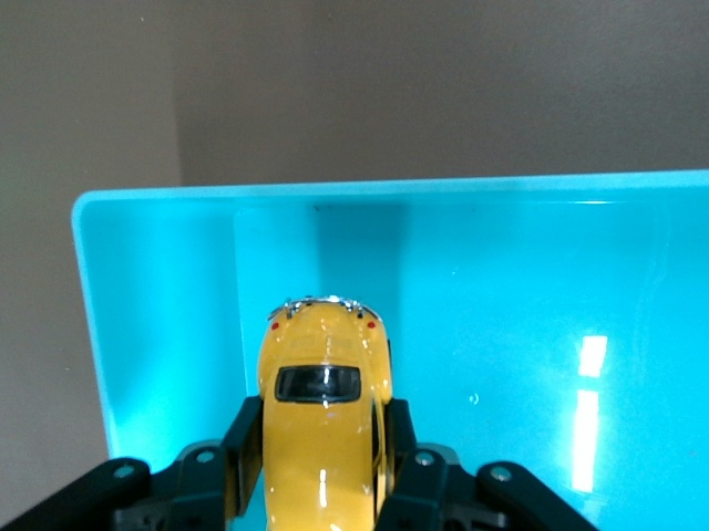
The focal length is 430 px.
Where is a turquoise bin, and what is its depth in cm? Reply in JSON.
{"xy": [540, 301], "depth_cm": 21.7}
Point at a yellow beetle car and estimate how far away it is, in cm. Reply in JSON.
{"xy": [324, 364], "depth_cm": 13.7}
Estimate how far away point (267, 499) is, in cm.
13.4
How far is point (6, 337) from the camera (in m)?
0.370
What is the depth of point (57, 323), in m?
0.345
